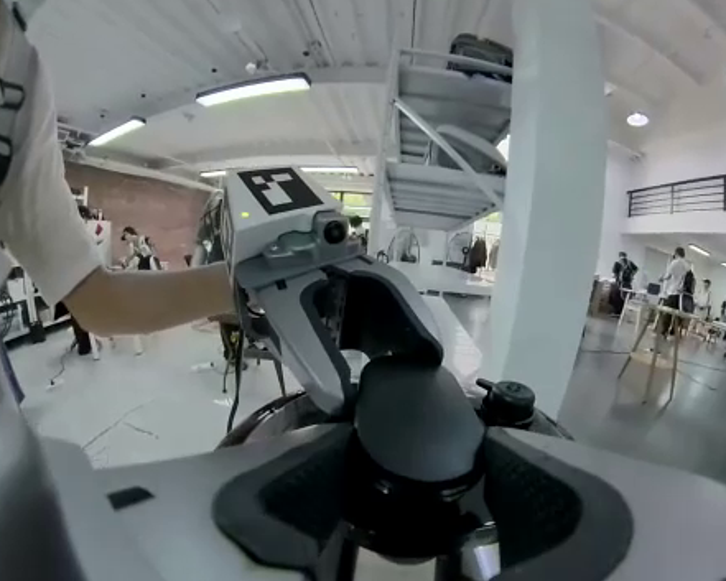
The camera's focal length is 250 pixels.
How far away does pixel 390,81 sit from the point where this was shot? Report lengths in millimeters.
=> Around 768 mm
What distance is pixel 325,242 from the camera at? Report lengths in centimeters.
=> Around 18.5 cm
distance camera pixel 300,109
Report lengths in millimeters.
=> Around 2917 mm
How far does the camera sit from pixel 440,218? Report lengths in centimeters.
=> Around 186.9 cm
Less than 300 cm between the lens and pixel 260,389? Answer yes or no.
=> Yes
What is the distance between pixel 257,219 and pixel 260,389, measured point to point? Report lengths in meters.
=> Around 2.102 m
